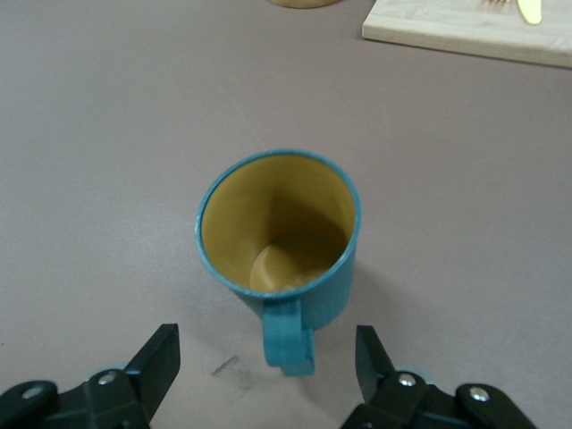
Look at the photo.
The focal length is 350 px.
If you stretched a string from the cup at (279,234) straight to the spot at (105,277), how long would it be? 5.7 inches
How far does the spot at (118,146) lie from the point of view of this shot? 13.9 inches
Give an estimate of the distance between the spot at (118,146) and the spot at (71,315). 6.8 inches
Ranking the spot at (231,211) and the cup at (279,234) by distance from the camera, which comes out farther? the cup at (279,234)
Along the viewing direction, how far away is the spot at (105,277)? 10.9 inches
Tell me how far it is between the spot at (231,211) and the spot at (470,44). 11.9 inches
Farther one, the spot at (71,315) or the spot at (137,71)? the spot at (137,71)
